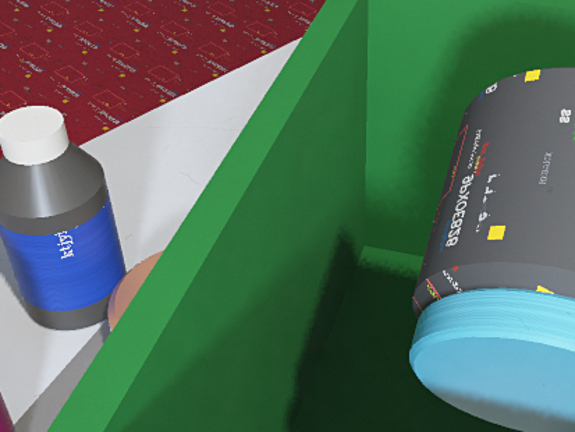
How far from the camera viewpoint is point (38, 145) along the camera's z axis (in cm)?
42.6

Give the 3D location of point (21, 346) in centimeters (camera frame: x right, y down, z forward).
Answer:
(-13.8, 6.8, 48.3)

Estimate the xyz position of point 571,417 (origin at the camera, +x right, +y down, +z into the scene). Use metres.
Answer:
(0.086, 0.062, 0.263)

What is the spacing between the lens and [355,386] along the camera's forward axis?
443mm

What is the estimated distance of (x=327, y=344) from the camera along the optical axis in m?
0.465

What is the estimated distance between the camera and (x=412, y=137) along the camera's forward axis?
0.462 m

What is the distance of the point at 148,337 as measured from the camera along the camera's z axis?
25.1 cm

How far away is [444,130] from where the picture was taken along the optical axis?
0.452 metres

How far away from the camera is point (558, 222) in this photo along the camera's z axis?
0.776 ft

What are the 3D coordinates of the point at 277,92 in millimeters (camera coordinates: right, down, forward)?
(-4, -47, 344)

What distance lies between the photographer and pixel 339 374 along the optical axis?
450mm

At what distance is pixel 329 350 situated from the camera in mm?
462
